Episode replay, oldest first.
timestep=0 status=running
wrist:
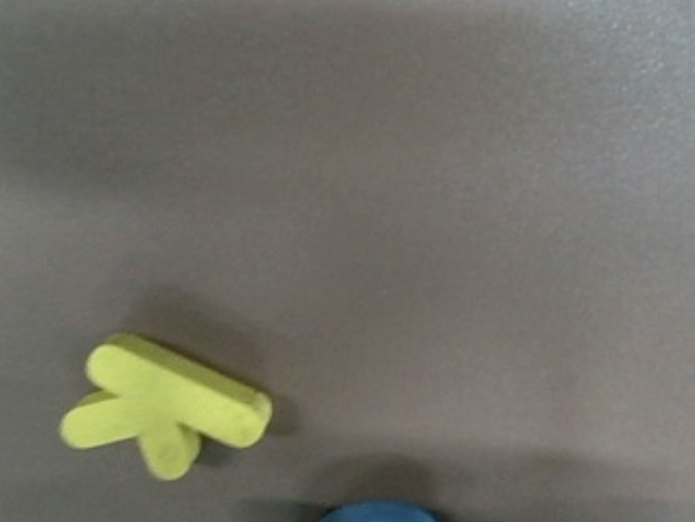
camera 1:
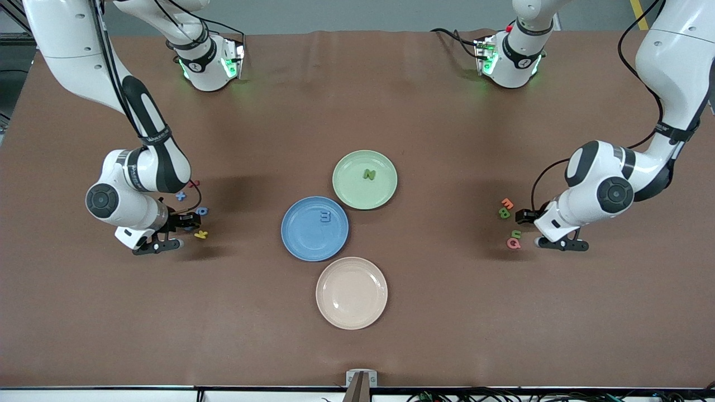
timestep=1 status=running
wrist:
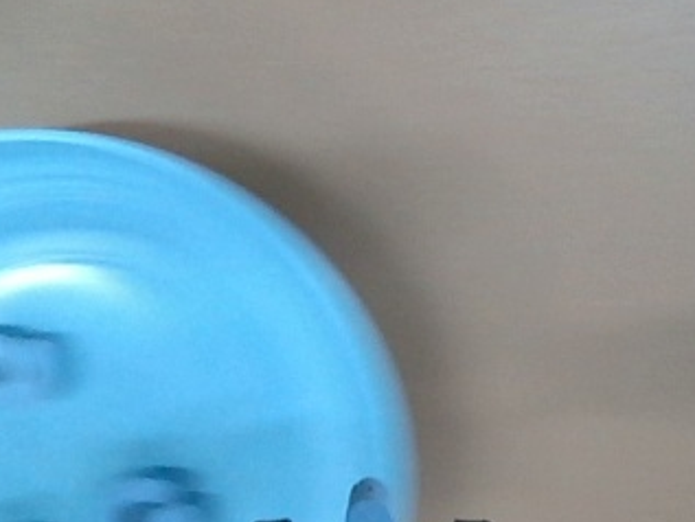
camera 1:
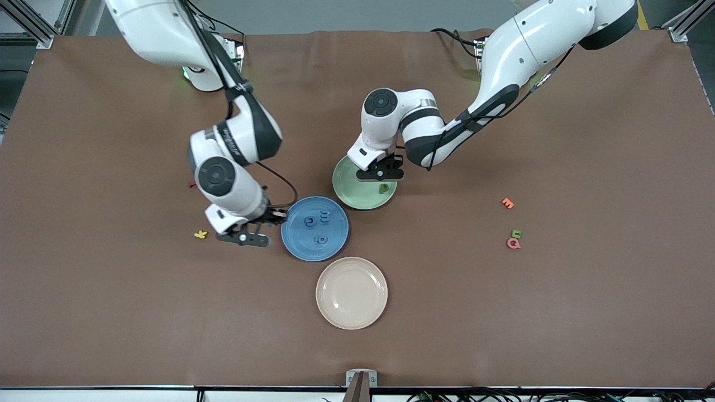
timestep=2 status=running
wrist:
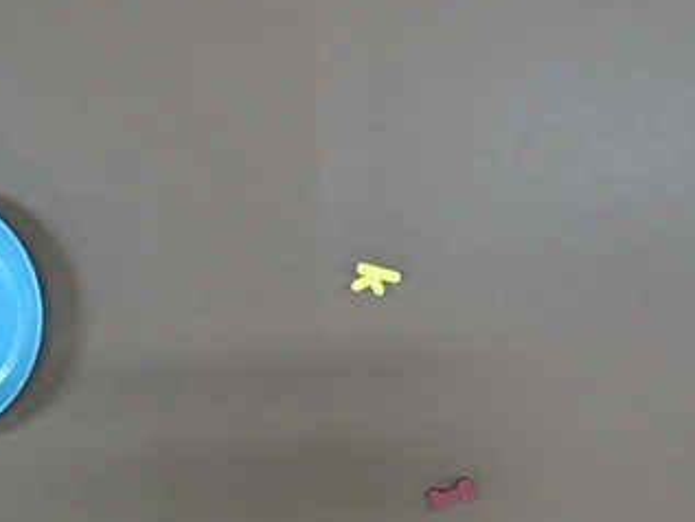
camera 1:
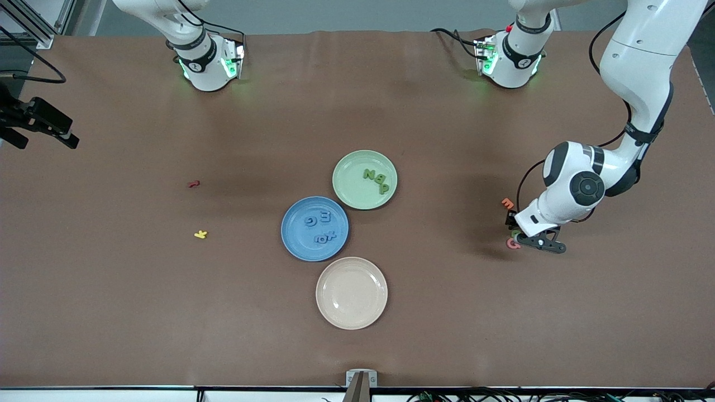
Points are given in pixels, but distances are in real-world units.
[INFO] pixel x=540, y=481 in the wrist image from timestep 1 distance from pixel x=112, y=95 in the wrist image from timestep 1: 0.178 m
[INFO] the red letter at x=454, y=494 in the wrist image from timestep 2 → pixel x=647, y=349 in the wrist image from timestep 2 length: 0.182 m
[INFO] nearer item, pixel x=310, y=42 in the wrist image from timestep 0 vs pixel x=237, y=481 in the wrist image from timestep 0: pixel x=310, y=42 in the wrist image from timestep 0
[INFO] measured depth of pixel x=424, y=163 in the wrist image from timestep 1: 0.252 m
